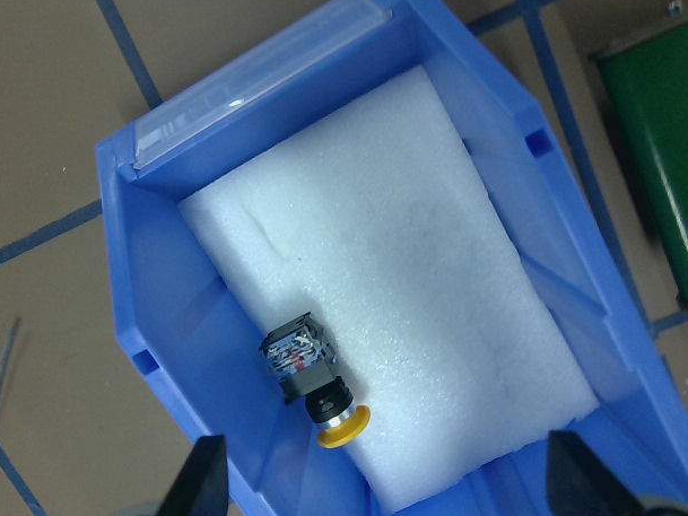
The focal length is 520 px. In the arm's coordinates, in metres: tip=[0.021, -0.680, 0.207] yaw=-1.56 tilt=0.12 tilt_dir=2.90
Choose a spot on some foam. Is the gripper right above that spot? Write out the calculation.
Foam: at (363, 222)
Spot straight below the gripper: (369, 288)
Error right in the image ≈ -0.005 m
Error up in the image ≈ 0.042 m
Image right, in the arm's axes = (cos(yaw), sin(yaw)) = (cos(-1.56), sin(-1.56)) = (0.011, -1.000)
Image up, in the arm's axes = (-sin(yaw), cos(yaw)) = (1.000, 0.011)
Move = error right × image right + error up × image up = -0.005 × (0.011, -1.000) + 0.042 × (1.000, 0.011) = (0.042, 0.005) m
New position = tip + move = (0.021, -0.680) + (0.042, 0.005) = (0.063, -0.675) m
Length of the move = √(0.042² + 0.005²) = 0.042 m
Lined up (within 0.02 m)? 0.042 ≥ 0.02, so no
